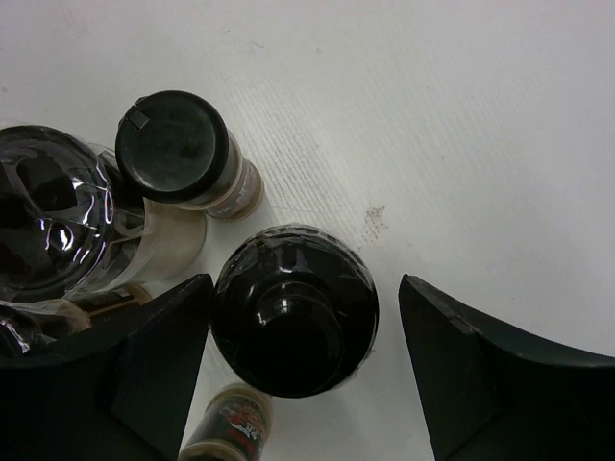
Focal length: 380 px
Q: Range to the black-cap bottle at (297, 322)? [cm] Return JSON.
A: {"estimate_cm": 9.4}
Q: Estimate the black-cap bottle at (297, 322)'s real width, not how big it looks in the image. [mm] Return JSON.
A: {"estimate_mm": 56}
